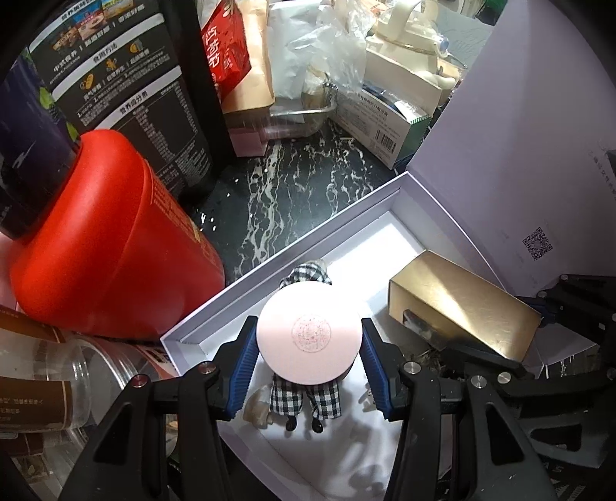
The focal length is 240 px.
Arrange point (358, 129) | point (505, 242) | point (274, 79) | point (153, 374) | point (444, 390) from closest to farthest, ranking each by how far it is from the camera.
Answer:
point (444, 390), point (153, 374), point (505, 242), point (274, 79), point (358, 129)

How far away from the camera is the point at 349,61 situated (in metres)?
0.164

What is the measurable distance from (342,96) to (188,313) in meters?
0.254

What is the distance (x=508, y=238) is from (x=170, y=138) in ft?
0.854

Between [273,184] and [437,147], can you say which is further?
[273,184]

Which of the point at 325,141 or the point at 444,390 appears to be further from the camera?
the point at 325,141

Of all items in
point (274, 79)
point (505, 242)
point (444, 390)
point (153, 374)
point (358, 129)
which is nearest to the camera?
point (444, 390)

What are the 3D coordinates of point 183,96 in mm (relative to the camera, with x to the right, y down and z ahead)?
(-92, -123, 128)

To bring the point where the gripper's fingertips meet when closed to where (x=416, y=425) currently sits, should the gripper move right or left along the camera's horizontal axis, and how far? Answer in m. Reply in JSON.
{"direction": "right", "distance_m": 0.030}

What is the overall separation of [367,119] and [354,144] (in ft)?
0.133

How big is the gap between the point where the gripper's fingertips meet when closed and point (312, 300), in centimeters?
2.6

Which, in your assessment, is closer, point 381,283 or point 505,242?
point 505,242

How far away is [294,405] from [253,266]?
125 mm

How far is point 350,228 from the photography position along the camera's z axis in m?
0.192

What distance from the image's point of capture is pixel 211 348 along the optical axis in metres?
0.176

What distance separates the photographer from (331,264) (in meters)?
0.201

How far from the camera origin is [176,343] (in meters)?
0.140

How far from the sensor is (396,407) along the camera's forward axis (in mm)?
60

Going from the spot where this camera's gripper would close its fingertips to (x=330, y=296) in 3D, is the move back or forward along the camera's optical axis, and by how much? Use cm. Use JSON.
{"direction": "back", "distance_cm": 2.1}

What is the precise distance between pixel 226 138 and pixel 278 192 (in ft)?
0.264

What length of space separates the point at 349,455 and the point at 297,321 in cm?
14.5

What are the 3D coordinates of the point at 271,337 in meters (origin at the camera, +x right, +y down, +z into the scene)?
(-0.016, 0.036, 0.104)

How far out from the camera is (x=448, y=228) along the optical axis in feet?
0.539

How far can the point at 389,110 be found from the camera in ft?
0.612

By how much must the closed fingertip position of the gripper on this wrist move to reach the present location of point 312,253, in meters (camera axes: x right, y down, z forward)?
(0.005, -0.040, 0.049)

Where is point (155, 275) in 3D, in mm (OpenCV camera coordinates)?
(-73, 8, 98)

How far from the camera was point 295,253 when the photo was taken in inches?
6.33
